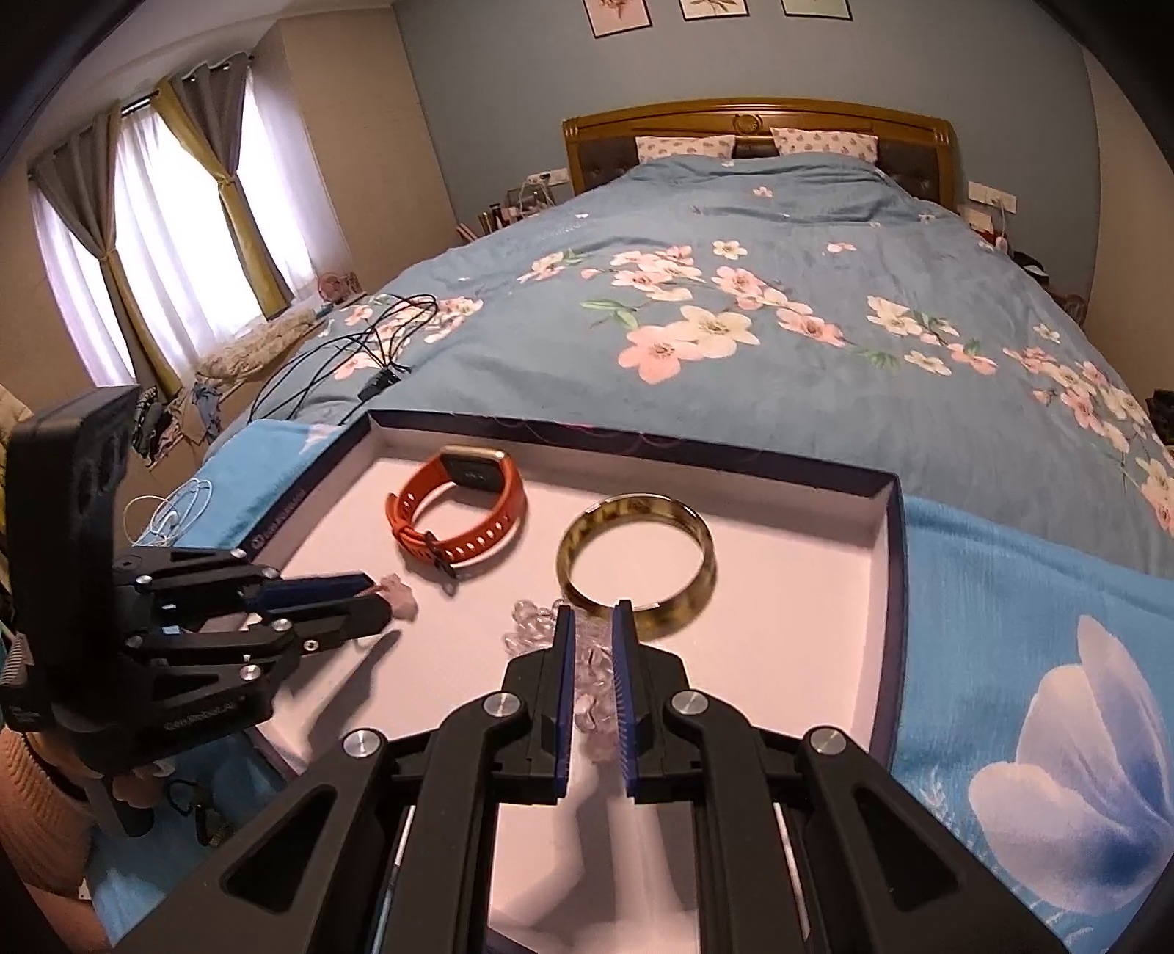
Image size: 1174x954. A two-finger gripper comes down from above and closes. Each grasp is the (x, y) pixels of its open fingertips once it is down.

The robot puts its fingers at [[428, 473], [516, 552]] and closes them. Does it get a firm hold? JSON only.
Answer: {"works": true}

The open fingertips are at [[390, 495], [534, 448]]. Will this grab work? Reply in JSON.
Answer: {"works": false, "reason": "slips"}

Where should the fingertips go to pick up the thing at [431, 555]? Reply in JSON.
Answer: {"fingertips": [[382, 532], [539, 487]]}

